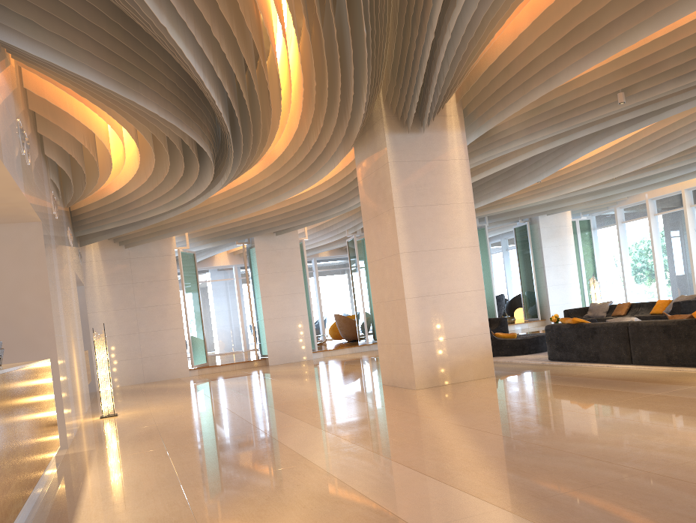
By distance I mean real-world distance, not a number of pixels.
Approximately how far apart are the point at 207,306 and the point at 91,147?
626 inches

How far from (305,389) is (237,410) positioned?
1947mm

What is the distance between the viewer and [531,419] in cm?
583

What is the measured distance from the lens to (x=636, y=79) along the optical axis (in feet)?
28.6

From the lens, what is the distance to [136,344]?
17.2 meters

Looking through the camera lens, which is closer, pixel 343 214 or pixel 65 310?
pixel 65 310

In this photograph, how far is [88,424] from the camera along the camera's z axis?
961 cm

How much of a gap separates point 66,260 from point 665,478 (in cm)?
986

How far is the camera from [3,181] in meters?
5.76

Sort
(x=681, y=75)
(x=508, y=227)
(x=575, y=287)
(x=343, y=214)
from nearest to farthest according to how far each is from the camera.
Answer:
1. (x=681, y=75)
2. (x=343, y=214)
3. (x=575, y=287)
4. (x=508, y=227)

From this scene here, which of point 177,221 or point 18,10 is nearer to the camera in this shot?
point 18,10

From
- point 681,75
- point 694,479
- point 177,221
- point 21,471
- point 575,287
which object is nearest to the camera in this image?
point 694,479

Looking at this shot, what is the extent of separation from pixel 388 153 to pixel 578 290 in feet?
46.9

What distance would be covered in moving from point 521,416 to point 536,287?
626 inches

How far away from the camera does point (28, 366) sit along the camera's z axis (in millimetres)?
5276

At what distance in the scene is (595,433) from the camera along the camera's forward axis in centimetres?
497

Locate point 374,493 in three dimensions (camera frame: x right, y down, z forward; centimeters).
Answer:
(17, 145, 407)

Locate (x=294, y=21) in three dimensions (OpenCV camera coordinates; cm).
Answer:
(-52, -237, 678)

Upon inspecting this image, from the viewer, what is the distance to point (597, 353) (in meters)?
9.23

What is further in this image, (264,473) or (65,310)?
(65,310)

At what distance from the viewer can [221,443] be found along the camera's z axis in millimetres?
6619

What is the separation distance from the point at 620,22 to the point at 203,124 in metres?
5.01

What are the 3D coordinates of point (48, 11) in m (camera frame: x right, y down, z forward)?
(-2.33, -1.93, 5.38)
